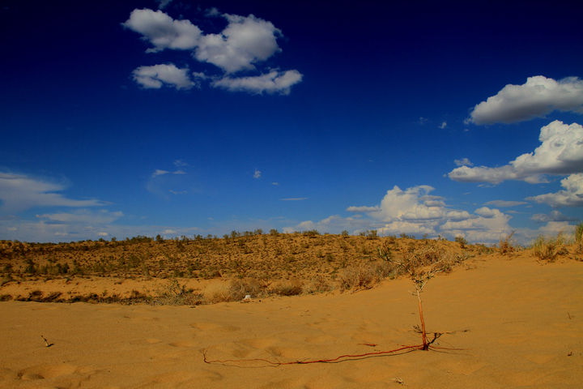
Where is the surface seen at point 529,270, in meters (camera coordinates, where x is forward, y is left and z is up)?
(8.59, -6.75, -2.14)

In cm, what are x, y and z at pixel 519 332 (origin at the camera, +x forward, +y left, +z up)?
(433, -325, -197)

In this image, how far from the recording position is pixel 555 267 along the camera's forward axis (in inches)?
346

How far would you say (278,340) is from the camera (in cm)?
429

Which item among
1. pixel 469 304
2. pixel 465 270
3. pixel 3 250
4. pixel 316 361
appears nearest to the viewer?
pixel 316 361

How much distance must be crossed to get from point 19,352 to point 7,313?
2.42 metres

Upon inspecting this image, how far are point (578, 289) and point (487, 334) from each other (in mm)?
3352

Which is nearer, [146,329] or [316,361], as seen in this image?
[316,361]

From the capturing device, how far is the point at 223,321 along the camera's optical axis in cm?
559

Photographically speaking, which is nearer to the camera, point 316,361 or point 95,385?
point 95,385

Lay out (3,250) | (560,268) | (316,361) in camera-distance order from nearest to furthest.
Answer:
(316,361) → (560,268) → (3,250)

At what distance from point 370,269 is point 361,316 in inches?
203

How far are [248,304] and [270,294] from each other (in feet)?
8.80

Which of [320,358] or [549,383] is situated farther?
[320,358]

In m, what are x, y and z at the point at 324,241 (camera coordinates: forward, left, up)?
(31.06, -3.35, -4.76)

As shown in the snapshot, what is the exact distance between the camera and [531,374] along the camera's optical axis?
282 centimetres

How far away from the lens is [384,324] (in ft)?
18.3

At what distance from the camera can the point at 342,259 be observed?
24.7 m

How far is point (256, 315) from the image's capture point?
22.3ft

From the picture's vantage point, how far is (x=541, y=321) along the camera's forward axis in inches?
185

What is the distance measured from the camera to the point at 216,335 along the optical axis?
14.6ft

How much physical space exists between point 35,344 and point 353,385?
363cm

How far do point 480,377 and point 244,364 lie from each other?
236 cm
